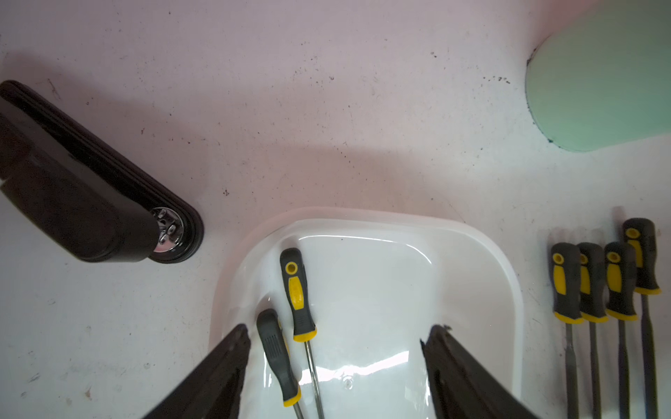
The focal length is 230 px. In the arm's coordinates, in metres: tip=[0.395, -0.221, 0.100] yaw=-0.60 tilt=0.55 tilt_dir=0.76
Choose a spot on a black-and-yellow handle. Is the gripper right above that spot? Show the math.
Black-and-yellow handle: pixel (294, 278)
Spot straight below the gripper: (322, 284)
Offset right in the image ≈ -0.020 m
Offset up in the image ≈ 0.008 m
Image right, in the arm's axes = (cos(yaw), sin(yaw)) = (cos(-0.60), sin(-0.60)) = (0.825, -0.565)
Image up, in the arm's axes = (-sin(yaw), cos(yaw)) = (0.565, 0.825)
Move = offset right × image right + offset up × image up = -0.020 × (0.825, -0.565) + 0.008 × (0.565, 0.825) = (-0.012, 0.018) m
Target = tip + move = (0.395, -0.221) + (-0.012, 0.018) = (0.383, -0.203) m
Length of the move = √((-0.012)² + 0.018²) = 0.022 m
Lined up (within 0.02 m)? 0.022 ≥ 0.02, so no
